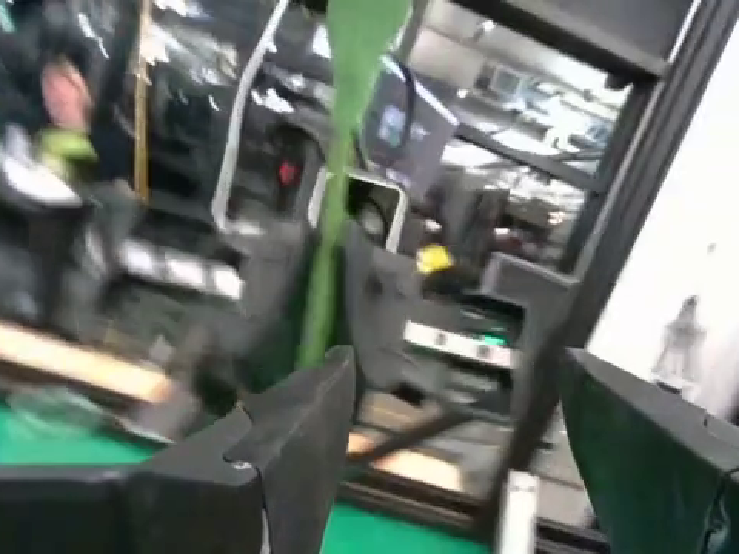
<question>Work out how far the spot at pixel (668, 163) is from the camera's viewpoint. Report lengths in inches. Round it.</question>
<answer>Roughly 20 in</answer>
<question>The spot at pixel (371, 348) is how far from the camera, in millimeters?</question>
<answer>Roughly 168 mm</answer>
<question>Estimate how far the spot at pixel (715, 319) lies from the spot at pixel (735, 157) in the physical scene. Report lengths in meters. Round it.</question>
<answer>Roughly 0.96 m</answer>
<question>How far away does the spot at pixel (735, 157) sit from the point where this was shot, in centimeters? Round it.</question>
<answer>Roughly 269 cm</answer>
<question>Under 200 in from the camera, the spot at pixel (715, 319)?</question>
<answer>Yes</answer>
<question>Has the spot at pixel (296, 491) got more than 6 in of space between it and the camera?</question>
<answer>No</answer>
